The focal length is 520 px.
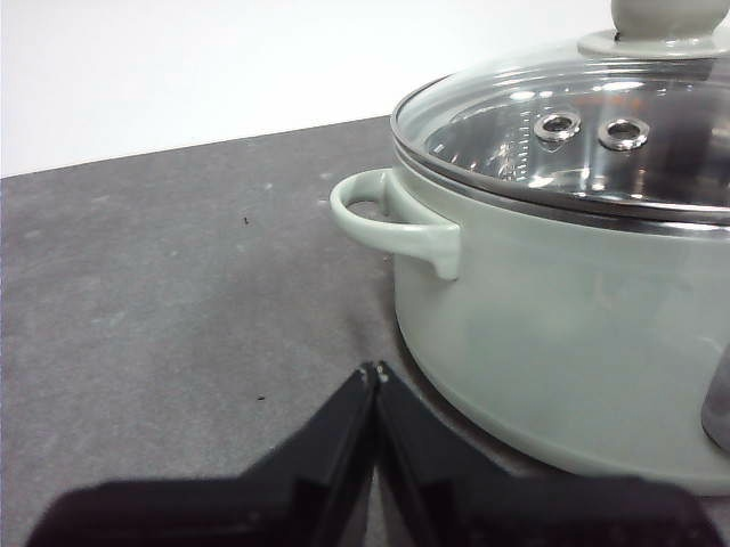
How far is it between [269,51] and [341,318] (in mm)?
487

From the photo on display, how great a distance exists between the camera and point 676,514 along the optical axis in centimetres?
5.2

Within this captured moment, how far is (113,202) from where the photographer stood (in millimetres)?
579

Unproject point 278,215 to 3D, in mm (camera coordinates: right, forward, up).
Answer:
(-93, 510, 58)

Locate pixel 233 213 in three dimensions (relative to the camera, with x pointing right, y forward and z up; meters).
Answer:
(-0.142, 0.526, 0.062)

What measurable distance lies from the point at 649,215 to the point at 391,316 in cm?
22.0

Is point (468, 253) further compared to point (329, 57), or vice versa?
point (329, 57)

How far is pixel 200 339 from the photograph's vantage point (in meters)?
0.36

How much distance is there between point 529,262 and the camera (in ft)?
0.60

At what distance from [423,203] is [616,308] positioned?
83 millimetres

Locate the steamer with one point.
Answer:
(549, 331)

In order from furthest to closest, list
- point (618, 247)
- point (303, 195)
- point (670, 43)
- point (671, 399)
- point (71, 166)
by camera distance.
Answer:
point (71, 166)
point (303, 195)
point (670, 43)
point (671, 399)
point (618, 247)

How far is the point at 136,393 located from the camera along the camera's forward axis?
318 mm

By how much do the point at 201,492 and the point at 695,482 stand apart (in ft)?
0.71

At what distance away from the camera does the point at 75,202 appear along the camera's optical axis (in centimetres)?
58.9

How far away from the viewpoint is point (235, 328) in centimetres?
36.3

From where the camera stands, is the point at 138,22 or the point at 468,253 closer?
the point at 468,253

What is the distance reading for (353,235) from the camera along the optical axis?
209 mm

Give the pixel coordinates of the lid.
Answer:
[592,125]
